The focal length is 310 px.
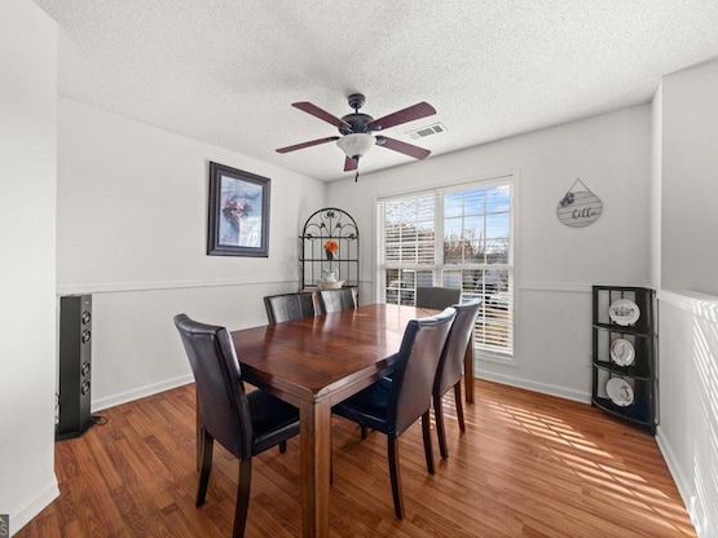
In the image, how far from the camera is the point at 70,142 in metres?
2.18

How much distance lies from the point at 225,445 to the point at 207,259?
2306 millimetres

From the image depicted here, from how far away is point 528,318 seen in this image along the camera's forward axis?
3.06 metres

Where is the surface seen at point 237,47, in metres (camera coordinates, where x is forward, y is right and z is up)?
(1.69, -0.70, 1.26)

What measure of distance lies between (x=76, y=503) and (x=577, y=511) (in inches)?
96.3

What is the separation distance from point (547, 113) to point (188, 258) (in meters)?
3.50

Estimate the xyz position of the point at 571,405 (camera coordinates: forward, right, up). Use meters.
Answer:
(2.71, 1.76, -1.14)

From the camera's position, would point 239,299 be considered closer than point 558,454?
No

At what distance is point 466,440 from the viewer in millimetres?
2132

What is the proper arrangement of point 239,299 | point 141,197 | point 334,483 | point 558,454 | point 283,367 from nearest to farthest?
point 283,367
point 334,483
point 558,454
point 141,197
point 239,299

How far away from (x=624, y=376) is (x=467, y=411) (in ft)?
4.02

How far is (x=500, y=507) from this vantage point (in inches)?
61.3

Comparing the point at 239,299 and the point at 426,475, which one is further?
the point at 239,299

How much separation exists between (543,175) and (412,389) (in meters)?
2.50

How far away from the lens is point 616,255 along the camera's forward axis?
2.67m

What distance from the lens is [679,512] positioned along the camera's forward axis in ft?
5.20

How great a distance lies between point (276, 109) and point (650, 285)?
325 cm

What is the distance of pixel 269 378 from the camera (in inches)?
47.6

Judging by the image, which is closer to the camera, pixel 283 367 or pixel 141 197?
pixel 283 367

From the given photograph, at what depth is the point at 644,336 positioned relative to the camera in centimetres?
236

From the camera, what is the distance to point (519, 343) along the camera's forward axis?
3.09 metres

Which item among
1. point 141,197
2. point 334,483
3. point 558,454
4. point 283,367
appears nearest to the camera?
point 283,367

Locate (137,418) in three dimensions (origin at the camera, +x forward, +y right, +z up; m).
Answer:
(2.25, -1.71, -1.15)
